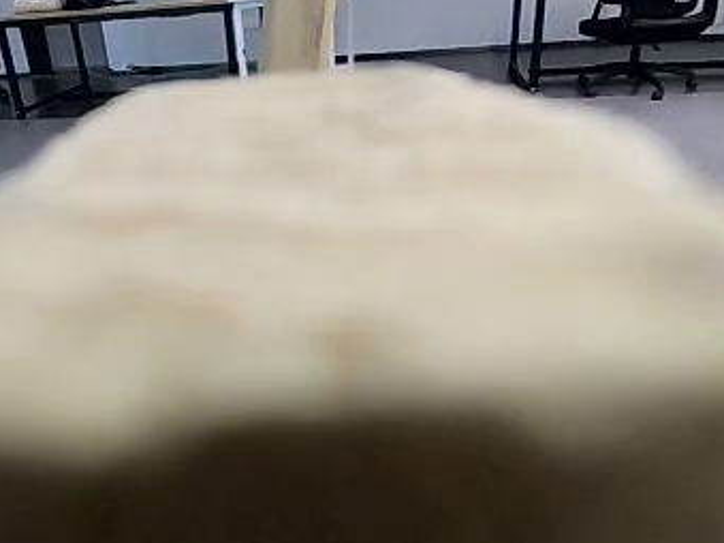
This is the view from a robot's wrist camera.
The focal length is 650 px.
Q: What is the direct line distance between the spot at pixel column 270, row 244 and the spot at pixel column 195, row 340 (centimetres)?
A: 1.3 cm
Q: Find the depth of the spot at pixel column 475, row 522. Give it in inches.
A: 1.8 in
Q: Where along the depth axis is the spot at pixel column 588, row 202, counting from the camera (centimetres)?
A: 6.4 cm
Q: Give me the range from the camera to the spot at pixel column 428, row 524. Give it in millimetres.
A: 43 mm
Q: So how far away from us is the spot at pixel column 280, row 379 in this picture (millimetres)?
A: 48 mm
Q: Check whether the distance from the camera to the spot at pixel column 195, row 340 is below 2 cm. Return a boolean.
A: false
